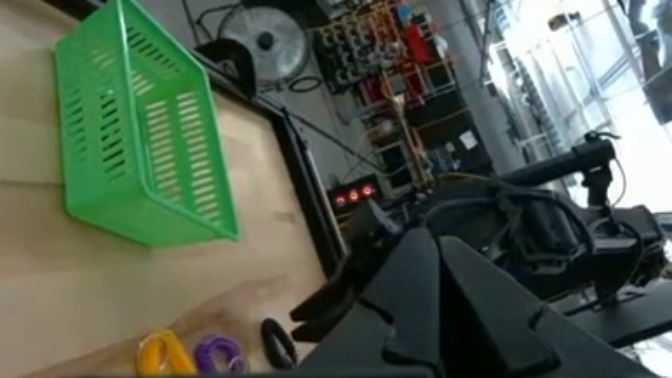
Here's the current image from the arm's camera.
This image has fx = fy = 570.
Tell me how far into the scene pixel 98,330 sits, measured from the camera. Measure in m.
0.286 metres
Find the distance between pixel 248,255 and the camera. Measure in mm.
553 millimetres
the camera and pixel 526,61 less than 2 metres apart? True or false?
False
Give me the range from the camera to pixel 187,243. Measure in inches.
16.0 inches
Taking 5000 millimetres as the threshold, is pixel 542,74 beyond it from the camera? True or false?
False
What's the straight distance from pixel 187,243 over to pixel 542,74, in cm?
380.1 centimetres
